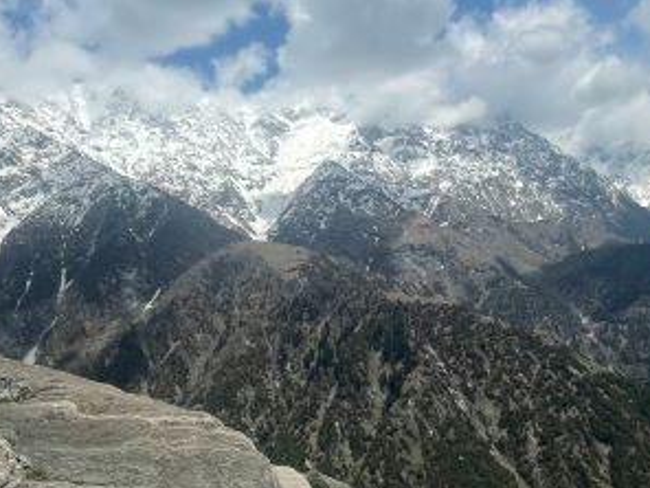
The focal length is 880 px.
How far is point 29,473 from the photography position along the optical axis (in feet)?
127

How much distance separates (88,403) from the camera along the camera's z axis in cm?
4940

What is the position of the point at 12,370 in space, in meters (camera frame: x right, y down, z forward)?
(-20.11, 8.23, 55.87)

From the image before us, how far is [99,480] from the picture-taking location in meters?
38.9

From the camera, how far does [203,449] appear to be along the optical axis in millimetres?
43516

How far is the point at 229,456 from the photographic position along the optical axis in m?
43.4

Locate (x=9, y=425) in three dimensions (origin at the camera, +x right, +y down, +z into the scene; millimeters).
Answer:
(-16509, 9580, 45544)

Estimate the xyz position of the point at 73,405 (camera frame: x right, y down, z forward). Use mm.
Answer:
(-14134, 9162, 48941)

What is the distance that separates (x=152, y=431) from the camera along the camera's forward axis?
4533 cm

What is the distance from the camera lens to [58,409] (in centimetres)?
4801

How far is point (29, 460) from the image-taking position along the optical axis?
40.7 m

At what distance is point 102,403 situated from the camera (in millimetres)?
49522
